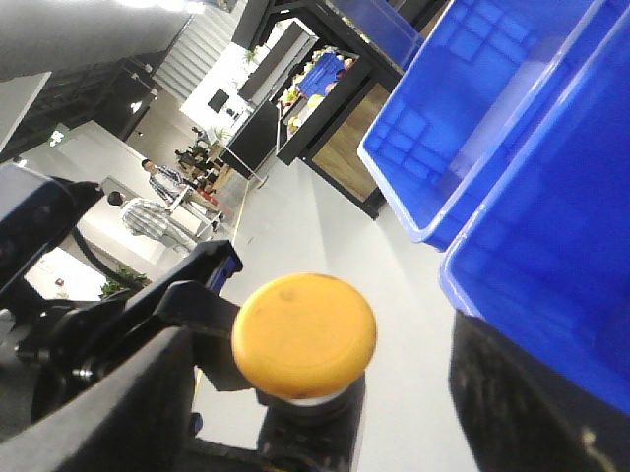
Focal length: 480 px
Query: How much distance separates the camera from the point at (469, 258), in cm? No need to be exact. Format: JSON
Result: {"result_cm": 40}
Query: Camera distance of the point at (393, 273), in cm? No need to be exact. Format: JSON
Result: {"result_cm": 229}
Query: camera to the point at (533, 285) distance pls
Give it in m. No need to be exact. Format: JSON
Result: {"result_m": 0.42}
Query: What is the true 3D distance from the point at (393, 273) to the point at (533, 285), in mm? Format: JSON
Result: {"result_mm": 1896}
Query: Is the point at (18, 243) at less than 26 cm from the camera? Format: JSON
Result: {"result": true}
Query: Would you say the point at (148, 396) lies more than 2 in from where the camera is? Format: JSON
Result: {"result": true}
